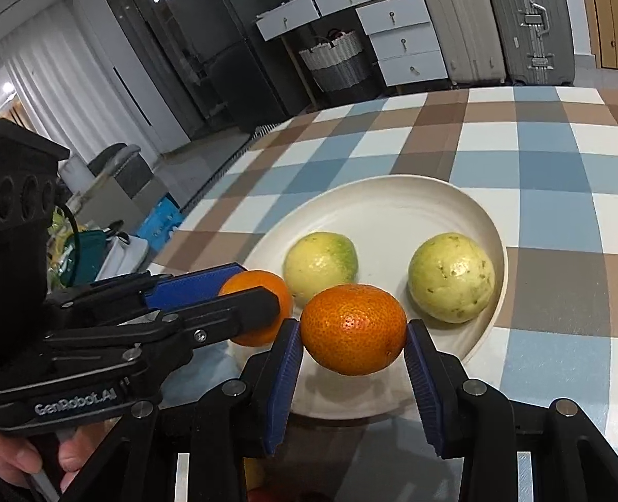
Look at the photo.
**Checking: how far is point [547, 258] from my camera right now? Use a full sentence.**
The distance from the camera to point [547, 258] is 6.6 in.

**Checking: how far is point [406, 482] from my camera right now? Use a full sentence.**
The distance from the camera to point [406, 482] is 4.8 in.

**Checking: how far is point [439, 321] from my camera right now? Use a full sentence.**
The distance from the camera to point [439, 321] is 6.9 in.

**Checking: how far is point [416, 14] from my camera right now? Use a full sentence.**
The distance from the camera to point [416, 14] is 47.9 in.

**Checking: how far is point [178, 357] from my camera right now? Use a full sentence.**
The distance from the camera to point [178, 357] is 4.2 in.

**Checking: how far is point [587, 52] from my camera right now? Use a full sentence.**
The distance from the camera to point [587, 52] is 45.5 in.

